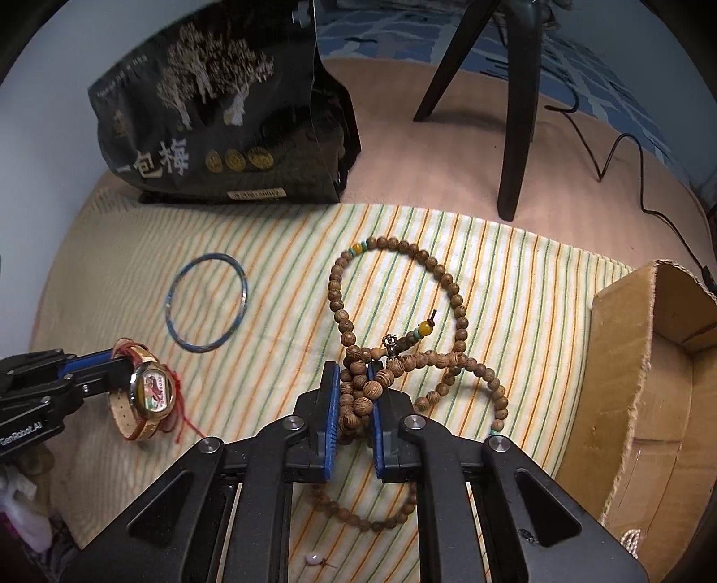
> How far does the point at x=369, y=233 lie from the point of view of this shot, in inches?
6.5 in
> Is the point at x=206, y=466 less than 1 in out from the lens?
no
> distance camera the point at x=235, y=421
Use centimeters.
13.6 cm
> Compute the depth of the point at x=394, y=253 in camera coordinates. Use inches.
6.3 in
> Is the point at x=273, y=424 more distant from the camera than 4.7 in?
no
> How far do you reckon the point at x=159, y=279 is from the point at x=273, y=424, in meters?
0.173 m
